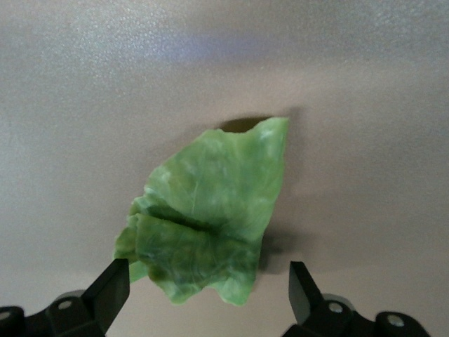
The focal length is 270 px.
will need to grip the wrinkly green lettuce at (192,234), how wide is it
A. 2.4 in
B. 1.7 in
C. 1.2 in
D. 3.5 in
A. 2.4 in

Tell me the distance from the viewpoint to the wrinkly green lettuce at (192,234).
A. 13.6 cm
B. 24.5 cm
A. 13.6 cm

